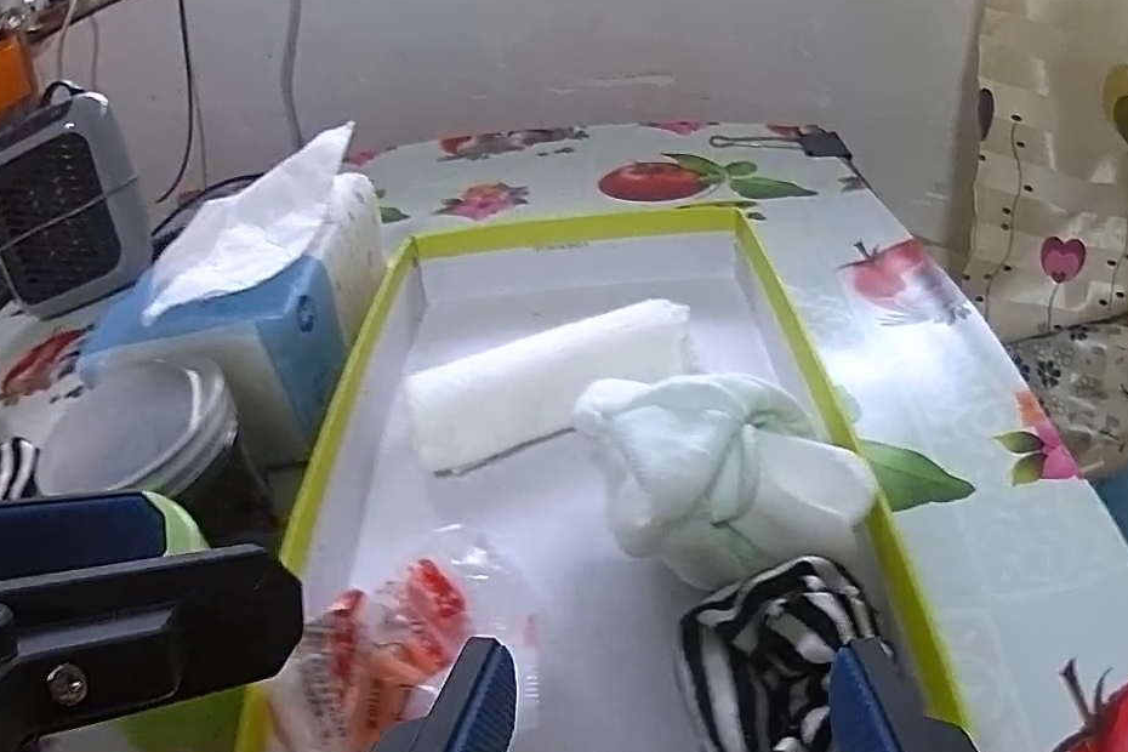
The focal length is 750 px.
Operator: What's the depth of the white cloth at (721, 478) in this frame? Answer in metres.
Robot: 0.174 m
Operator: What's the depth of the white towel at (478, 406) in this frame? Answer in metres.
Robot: 0.234 m
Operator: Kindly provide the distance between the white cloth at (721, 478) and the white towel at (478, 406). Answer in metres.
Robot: 0.097 m
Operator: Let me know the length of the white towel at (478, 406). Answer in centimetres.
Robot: 9.7 cm
